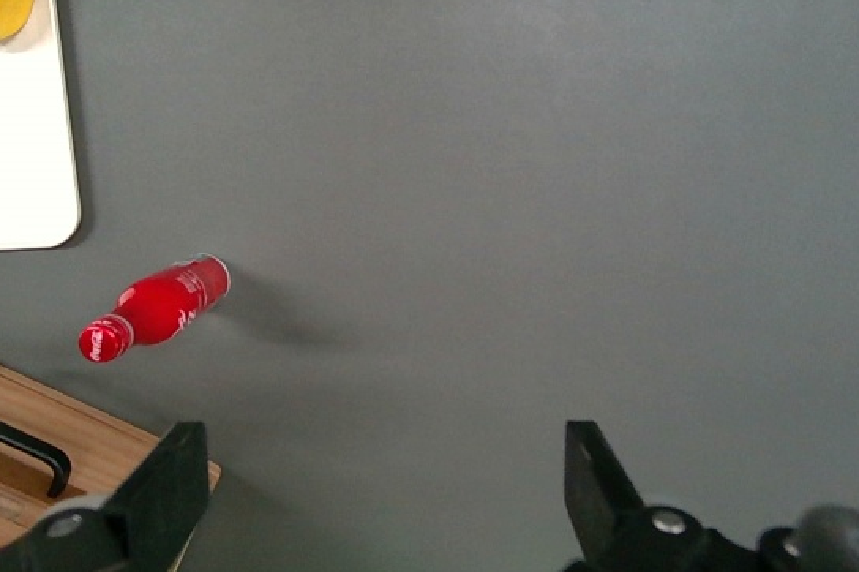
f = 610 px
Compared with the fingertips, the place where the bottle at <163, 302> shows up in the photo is higher.
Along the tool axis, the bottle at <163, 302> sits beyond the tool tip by 30 cm.
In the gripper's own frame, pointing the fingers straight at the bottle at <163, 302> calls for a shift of 18 cm left and 5 cm down.
